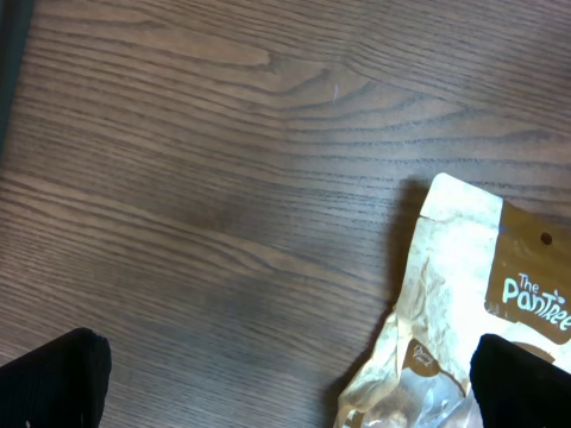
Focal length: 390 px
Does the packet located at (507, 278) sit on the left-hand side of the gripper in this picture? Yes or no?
no
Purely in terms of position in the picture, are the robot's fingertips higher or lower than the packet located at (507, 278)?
lower
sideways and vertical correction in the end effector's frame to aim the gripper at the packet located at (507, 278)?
11.9 cm right; 4.8 cm down
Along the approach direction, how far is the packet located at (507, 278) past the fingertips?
9.8 cm
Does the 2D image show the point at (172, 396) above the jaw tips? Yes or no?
no
